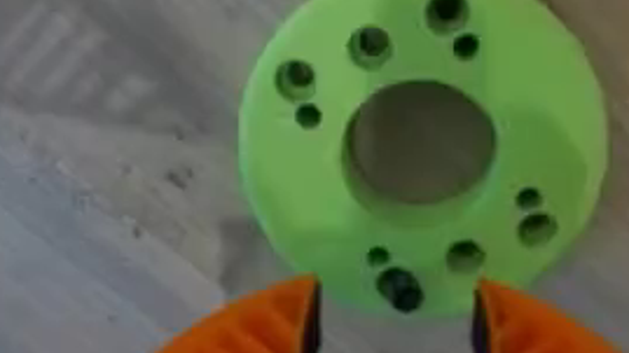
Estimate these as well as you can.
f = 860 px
I'd like the distance from the camera to the green screw disc seen at (422, 136).
0.218 meters from the camera.

Depth to the surface at (15, 90), please.
Roughly 0.227 meters.

Please tell me the depth of the surface at (192, 127) as seen from the camera.
About 0.225 meters from the camera.

How far does the camera sit from the surface at (293, 293)?
Roughly 0.165 meters.

Report the depth value at the surface at (43, 190).
Its depth is about 0.237 meters.

How far off is the surface at (298, 188) from whoever took this picture?
That's 0.206 meters.

Measure the straight-line distance from the surface at (204, 127) to the green screw disc seen at (422, 136).
Straight line: 0.056 meters.

Camera-to-surface at (204, 127) range?
That's 0.225 meters.

